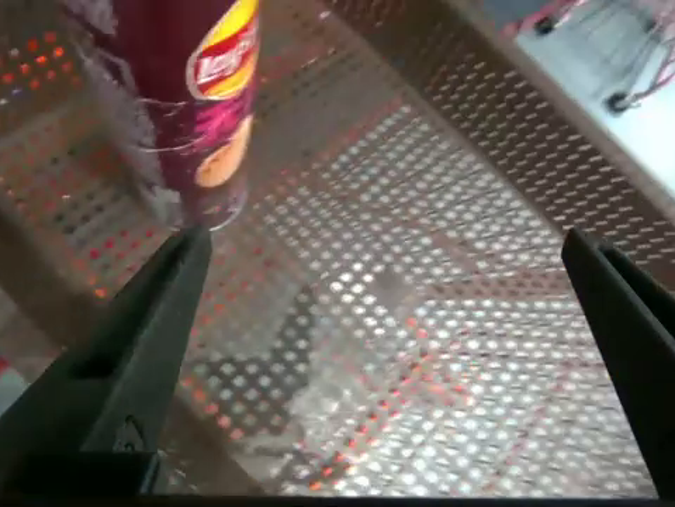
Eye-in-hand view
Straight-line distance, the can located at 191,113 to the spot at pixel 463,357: 253 mm.
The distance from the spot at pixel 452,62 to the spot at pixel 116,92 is 272 mm.
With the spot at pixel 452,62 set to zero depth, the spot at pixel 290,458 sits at -72 mm.
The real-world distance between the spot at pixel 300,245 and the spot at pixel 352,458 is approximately 149 mm.
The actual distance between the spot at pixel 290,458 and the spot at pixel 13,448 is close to 256 mm.
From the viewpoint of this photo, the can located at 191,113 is 192 mm away.
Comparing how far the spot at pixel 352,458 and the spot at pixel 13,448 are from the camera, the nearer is the spot at pixel 13,448.
